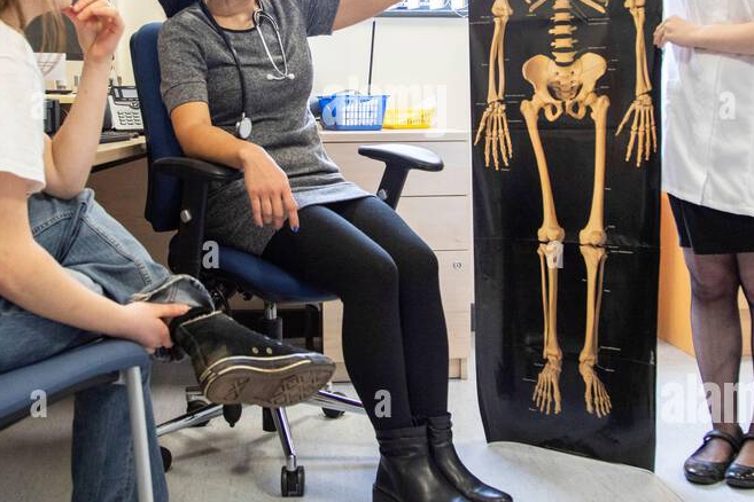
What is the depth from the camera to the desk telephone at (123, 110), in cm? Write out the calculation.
Opposite edges: (123, 84), (123, 131)
True size parallel to the image plane ≈ 14.8 cm
Apparent size = 131 − 84 = 47 px
Focal length ≈ 860 px
Distance from the camera = focal length × true size ÷ apparent size = 860 × 14.8 ÷ 47 = 270.8 cm
